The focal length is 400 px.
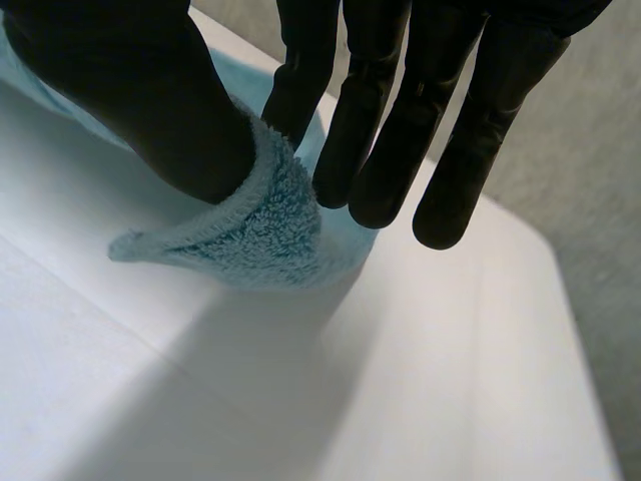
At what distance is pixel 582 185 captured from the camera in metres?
0.582

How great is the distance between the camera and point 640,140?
1.748 feet

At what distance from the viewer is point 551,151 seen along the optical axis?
0.577 m

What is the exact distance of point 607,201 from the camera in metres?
0.579

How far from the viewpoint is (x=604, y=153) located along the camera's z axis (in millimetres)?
554

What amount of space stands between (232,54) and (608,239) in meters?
0.638

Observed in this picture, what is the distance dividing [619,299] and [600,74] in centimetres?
35.7

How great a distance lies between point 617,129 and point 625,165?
0.179 ft

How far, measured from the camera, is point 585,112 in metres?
0.540

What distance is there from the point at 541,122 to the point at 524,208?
0.134m

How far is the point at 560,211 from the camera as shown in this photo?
1.997ft

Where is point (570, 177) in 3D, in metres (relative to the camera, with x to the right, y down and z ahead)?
(0.377, -0.088, 0.583)

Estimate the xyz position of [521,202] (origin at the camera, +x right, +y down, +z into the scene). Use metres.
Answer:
(0.324, -0.054, 0.623)

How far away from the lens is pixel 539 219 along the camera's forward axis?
2.050 ft

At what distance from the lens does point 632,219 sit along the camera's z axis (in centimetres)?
57.8

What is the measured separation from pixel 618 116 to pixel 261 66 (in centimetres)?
50.8

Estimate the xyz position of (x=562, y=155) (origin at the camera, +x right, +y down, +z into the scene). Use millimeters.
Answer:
(360, -119, 574)

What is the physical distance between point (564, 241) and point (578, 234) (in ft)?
0.070
